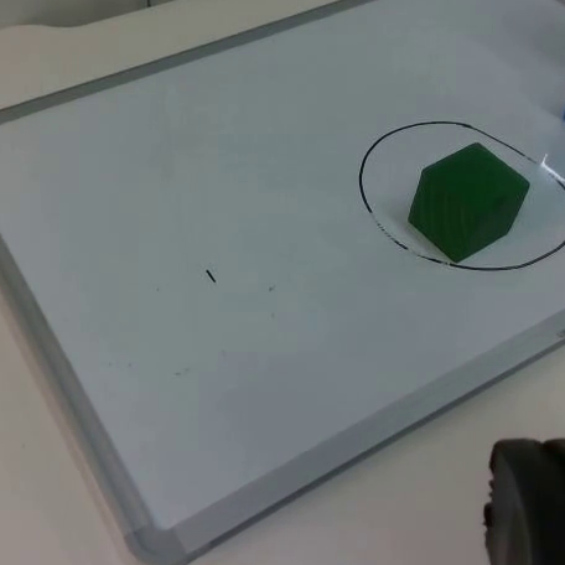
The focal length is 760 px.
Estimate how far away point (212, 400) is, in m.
0.442
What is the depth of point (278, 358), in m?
0.461
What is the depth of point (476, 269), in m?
0.508
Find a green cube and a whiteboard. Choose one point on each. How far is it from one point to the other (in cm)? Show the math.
Green cube: at (467, 203), depth: about 47.8 cm
Whiteboard: at (233, 325), depth: about 47.7 cm
Difference across the image: about 16.5 cm
Depth difference = 47.8 - 47.7 = 0.1 cm
Total distance = sqrt(difference across the image^2 + depth difference^2) = sqrt(16.5^2 + 0.1^2) = 16.5 cm
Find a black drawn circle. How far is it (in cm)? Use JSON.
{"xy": [440, 123], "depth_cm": 60.8}
